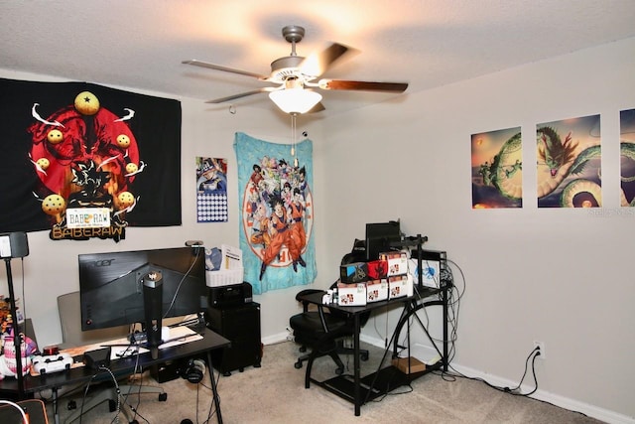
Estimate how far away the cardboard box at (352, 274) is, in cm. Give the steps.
Endpoints: (339, 272), (367, 273)
Real size ~ 20.2 cm
Size in the image = sqrt((367 - 339)**2 + (273 - 272)**2) = 28 px
Focal length ~ 390 px
Distance from the camera = focal length * real size / size in the image = 390 * 20.2 / 28 = 281.4 cm
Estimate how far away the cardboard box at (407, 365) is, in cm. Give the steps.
Endpoints: (393, 366), (426, 365)
Real size ~ 27.1 cm
Size in the image = sqrt((426 - 393)**2 + (366 - 365)**2) = 33 px
Distance from the camera = focal length * real size / size in the image = 390 * 27.1 / 33 = 320.3 cm
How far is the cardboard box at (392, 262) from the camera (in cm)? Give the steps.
Endpoints: (379, 259), (407, 259)
Real size ~ 22.4 cm
Size in the image = 407 - 379 = 28 px
Distance from the camera = focal length * real size / size in the image = 390 * 22.4 / 28 = 312.0 cm
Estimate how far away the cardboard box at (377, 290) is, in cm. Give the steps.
Endpoints: (377, 280), (377, 301)
Real size ~ 16.1 cm
Size in the image = 301 - 280 = 21 px
Distance from the camera = focal length * real size / size in the image = 390 * 16.1 / 21 = 299.0 cm
